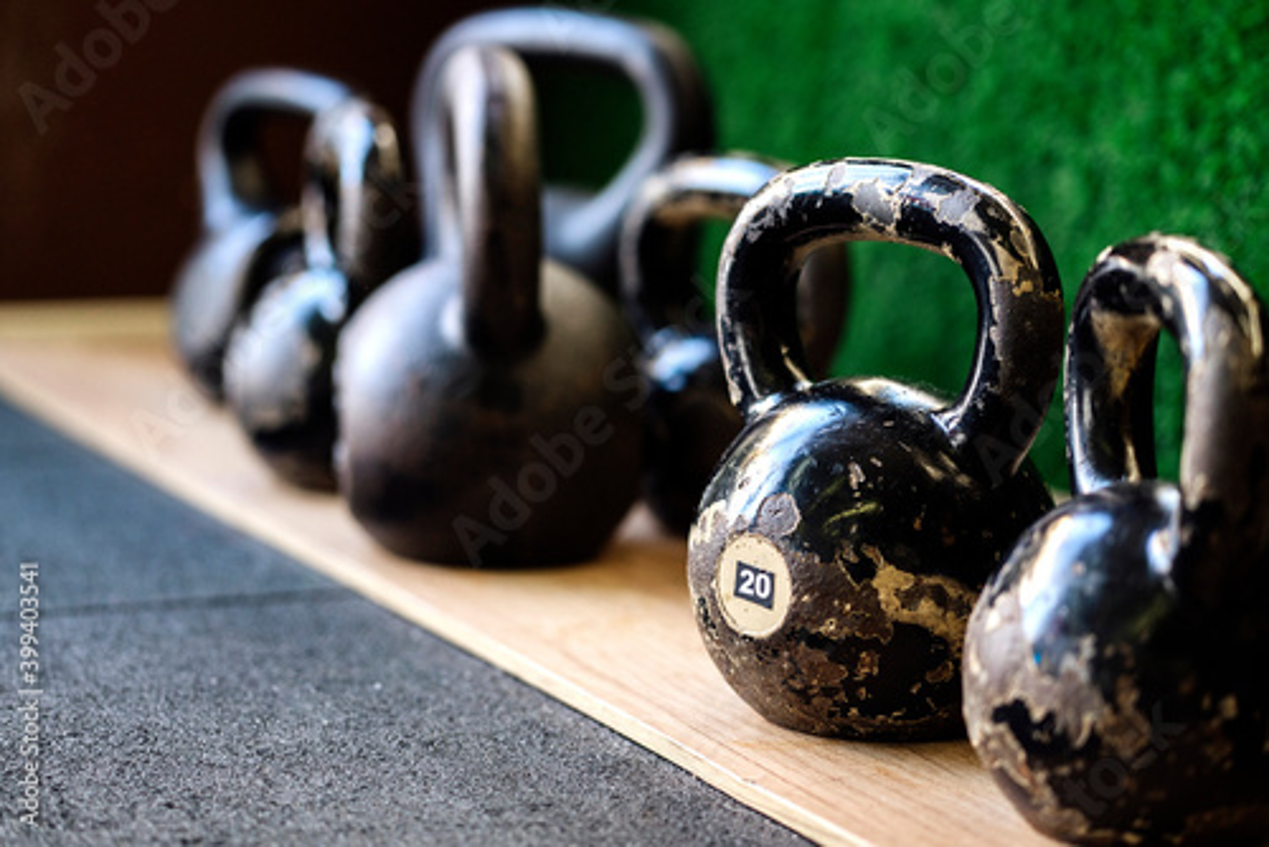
To pick up the weight number label @ (752, 587), how wide is it across? Reply in plain English.
Answer: In reality, the weight number label @ (752, 587) is 0.05m wide.
The weight number label @ (752, 587) to the kettlebell handle @ (912, 221), how far? Reply in plain English.
Answer: Between the weight number label @ (752, 587) and the kettlebell handle @ (912, 221), the distance is 0.19m.
Please tell me how long the kettlebell @ (866, 460) is. Reply in plain English.
Answer: The estimated length of the kettlebell @ (866, 460) is 0.27m.
What depth would a depth sensor at the camera report for the kettlebell @ (866, 460)? Reply in plain English.
Answer: The camera sees the kettlebell @ (866, 460) at a depth of 1.19m.
Measured side to side, is the kettlebell @ (866, 460) larger than 0.061m? Reply YES or NO.
Answer: YES
The kettlebell handle @ (912, 221) — how wide is it in reality? Reply in plain English.
Answer: The kettlebell handle @ (912, 221) is approximately 0.16m in width.
